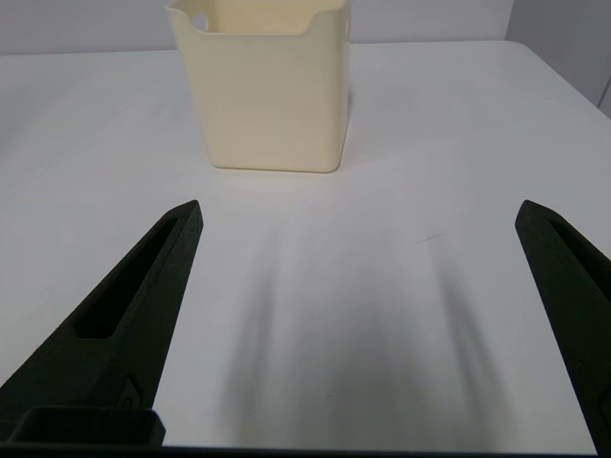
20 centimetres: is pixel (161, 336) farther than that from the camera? no
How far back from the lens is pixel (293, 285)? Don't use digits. twenty-seven centimetres
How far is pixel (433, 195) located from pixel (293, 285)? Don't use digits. fifteen centimetres
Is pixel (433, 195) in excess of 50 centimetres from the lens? no
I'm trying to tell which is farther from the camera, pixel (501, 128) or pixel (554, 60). pixel (554, 60)
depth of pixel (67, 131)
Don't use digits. forty-four centimetres
